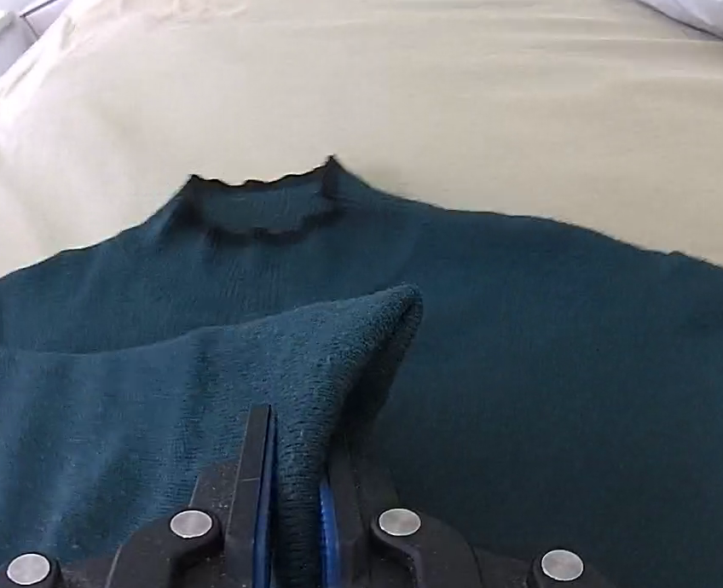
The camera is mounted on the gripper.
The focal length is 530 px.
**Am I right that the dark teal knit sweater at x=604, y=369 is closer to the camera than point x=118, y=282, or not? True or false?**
True

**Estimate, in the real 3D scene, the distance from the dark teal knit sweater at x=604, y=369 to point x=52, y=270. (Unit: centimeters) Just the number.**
27.5

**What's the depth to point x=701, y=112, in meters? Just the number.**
0.228

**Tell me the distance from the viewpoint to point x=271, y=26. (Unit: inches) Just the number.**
15.5

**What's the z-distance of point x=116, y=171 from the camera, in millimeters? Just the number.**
312

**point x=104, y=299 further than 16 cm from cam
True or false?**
True

